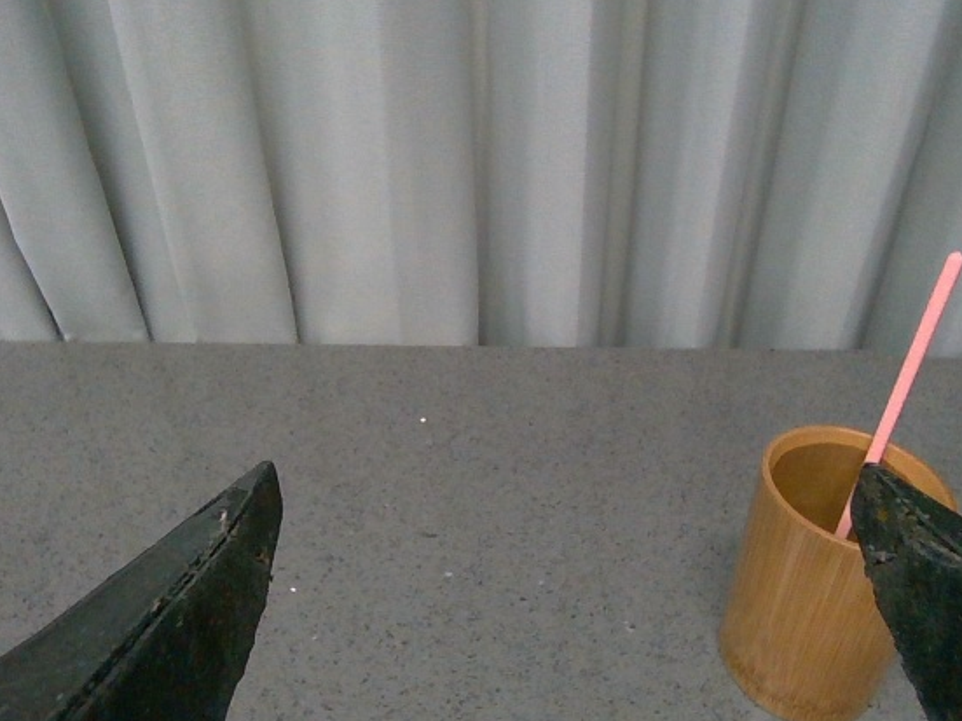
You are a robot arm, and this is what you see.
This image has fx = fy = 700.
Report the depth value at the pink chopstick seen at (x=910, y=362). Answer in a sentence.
Relative to the camera, the pink chopstick seen at (x=910, y=362) sits at a depth of 324 millimeters.
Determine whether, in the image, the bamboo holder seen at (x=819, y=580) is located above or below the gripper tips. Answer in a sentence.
The bamboo holder seen at (x=819, y=580) appears below the gripper tips in the image.
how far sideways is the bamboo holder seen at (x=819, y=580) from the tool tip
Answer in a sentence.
The side offset from the fingertips to the bamboo holder seen at (x=819, y=580) works out to 131 millimeters right.
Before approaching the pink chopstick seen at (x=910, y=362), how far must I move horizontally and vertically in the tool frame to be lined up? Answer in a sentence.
In gripper coordinates, pointing the fingers straight at the pink chopstick seen at (x=910, y=362) calls for a shift of 186 millimeters right and 108 millimeters down.
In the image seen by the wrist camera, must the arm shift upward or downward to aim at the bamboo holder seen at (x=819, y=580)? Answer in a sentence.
For the jaws to point directly at the bamboo holder seen at (x=819, y=580), the camera frame direction is down.
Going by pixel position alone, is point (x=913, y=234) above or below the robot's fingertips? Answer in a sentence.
Point (x=913, y=234) appears above the robot's fingertips in the image.
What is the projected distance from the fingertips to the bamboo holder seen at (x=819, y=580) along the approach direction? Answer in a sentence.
Along the gripper's pointing direction, the bamboo holder seen at (x=819, y=580) lies ahead of the fingertips by 128 millimeters.
